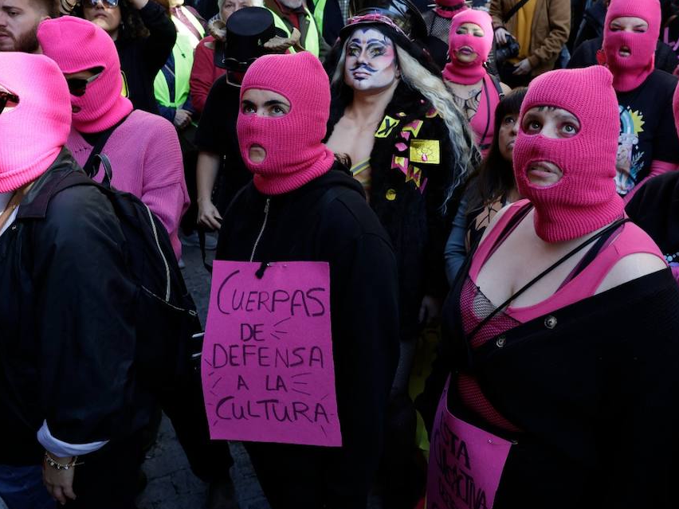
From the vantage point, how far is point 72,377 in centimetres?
198

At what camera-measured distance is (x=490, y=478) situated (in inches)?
70.3

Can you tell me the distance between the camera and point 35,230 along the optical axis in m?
1.99

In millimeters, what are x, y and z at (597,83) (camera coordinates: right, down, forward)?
(639, -425, 1654)

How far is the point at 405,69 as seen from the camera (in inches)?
121

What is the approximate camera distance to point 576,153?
163cm

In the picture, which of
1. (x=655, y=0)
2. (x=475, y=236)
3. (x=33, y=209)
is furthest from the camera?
(x=655, y=0)

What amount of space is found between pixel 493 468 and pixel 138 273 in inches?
46.9

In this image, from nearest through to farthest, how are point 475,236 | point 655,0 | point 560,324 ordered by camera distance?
point 560,324, point 475,236, point 655,0

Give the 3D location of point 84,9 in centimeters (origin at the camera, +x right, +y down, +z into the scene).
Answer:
(-145, -141, 407)

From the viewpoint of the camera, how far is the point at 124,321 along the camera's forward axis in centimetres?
205

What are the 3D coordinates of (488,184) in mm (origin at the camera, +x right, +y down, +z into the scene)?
(610, -287, 2787)

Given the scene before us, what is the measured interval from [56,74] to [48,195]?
46 cm

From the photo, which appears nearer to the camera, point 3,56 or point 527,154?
point 527,154

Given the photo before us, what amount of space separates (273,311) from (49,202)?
692 mm

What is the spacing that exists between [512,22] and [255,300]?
5058 millimetres

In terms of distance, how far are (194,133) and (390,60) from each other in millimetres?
2284

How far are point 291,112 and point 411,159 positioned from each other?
0.88 metres

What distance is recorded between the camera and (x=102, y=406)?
2.01 meters

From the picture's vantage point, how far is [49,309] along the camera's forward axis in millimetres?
1950

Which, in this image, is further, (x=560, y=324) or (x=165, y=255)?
(x=165, y=255)

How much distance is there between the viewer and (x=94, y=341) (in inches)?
77.5
